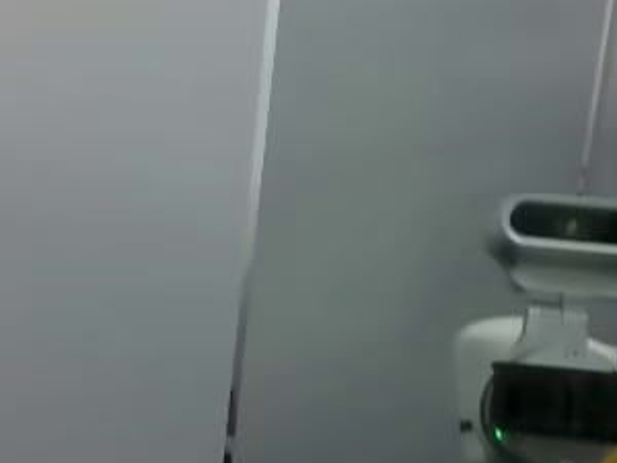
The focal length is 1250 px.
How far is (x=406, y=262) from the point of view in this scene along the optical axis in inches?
56.87

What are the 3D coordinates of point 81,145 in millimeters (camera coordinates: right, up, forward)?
(-160, 61, 881)

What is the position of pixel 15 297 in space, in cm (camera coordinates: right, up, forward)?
(-20.9, -4.7, 89.0)

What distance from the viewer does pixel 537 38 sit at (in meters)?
1.410

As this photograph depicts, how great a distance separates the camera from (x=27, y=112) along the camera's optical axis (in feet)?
2.879

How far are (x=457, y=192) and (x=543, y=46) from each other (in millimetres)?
186

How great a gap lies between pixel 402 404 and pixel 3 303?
0.671 m

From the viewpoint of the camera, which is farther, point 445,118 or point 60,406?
point 445,118

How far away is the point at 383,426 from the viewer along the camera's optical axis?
1457 mm

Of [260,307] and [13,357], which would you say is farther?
[260,307]

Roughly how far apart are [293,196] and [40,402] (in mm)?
598

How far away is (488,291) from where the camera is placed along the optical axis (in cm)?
144.8

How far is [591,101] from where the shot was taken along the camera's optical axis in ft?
4.646

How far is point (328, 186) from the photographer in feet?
4.732

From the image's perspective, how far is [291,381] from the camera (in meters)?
1.454

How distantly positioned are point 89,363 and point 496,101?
0.684 meters

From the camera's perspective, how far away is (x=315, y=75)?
1.434m

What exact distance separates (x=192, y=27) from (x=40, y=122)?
0.125 metres

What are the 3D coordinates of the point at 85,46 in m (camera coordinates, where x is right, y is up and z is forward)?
(-0.155, 0.128, 0.875)

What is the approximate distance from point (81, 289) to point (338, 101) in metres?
0.607

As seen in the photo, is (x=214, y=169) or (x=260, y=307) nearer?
(x=214, y=169)
